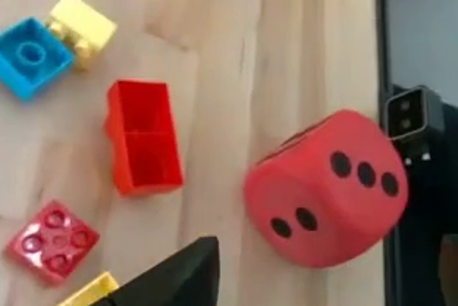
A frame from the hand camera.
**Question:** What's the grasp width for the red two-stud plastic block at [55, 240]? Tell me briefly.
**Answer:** Around 1.2 inches, I'd say.

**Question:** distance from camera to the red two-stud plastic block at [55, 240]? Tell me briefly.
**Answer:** The depth is 9.5 inches.

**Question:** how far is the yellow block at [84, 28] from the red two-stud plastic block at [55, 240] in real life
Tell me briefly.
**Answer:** Close to 4.7 inches.

